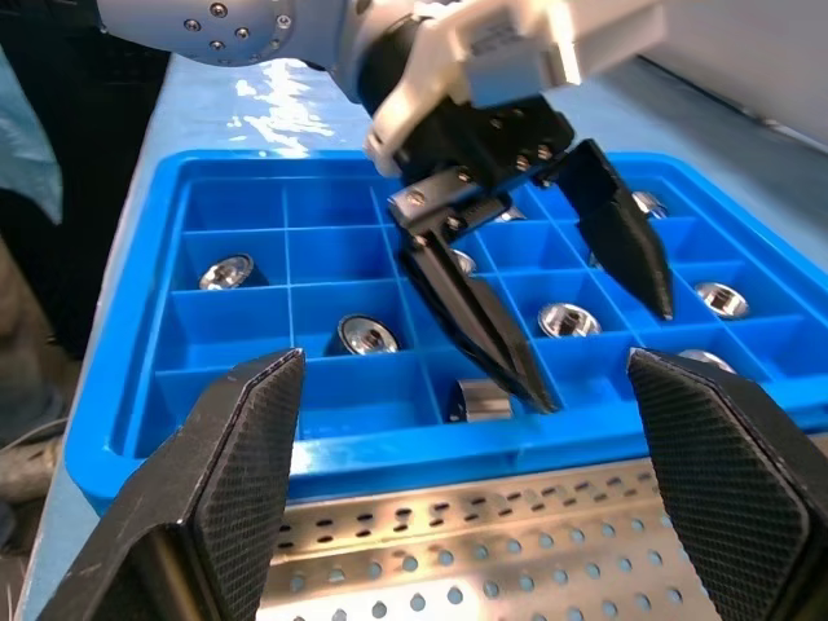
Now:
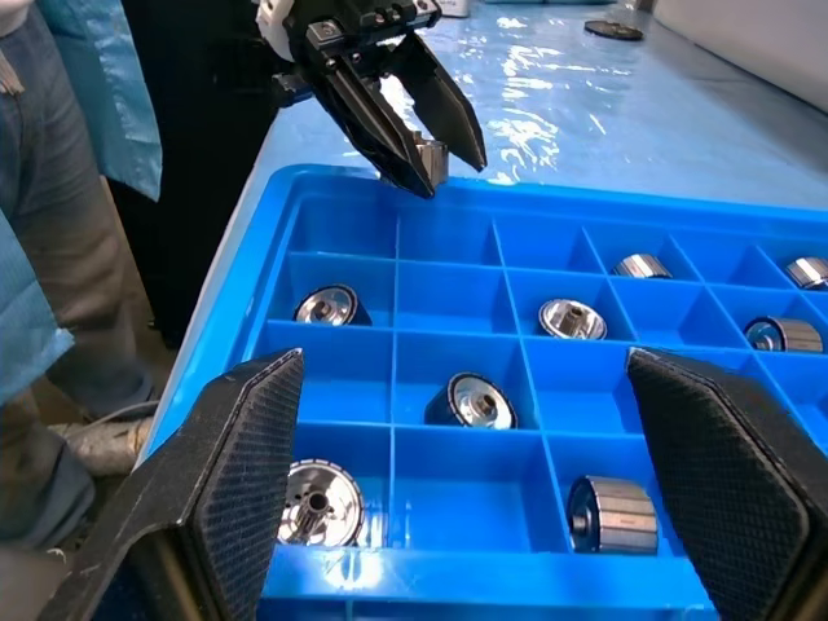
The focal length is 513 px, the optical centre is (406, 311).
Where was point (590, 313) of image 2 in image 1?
[458, 255]
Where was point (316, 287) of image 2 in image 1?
[215, 260]
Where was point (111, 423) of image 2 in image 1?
[23, 446]
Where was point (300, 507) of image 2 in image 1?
hidden
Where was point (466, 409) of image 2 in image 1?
[357, 344]
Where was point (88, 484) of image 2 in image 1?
[7, 512]
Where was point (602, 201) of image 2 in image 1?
hidden
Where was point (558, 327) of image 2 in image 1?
hidden
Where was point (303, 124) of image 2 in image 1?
[185, 114]
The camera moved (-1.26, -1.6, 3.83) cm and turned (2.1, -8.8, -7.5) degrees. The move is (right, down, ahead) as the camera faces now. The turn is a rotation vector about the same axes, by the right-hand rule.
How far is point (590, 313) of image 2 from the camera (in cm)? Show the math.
In image 1: (458, 255)
Lens distortion: small
With the camera's turn undone = (458, 255) rotated by (-2.1, 8.8, 7.5) degrees = (545, 285)
Disparity in x = 545 - 590 = -45 px
Pixels from centre = 545 - 406 = 139 px
Depth = (focal length * move right - pixels from centre * move ahead) / disparity = (513 * (-1.26) - 139 * 3.83) / (-45) = (-646.38 - 532.37) / (-45) = -1178.75 / (-45) = 26.2 cm
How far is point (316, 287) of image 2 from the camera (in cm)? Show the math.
In image 1: (215, 260)
Lens distortion: small
With the camera's turn undone = (215, 260) rotated by (-2.1, 8.8, 7.5) degrees = (307, 262)
Disparity in y = 262 - 287 = -25 px
Pixels from centre = 262 - 311 = -49 px
Depth = (focal length * move down - pixels from centre * move ahead) / disparity = (513 * (-1.6) - (-49) * 3.83) / (-25) = (-820.8 - (-187.67)) / (-25) = -633.13 / (-25) = 25.3 cm
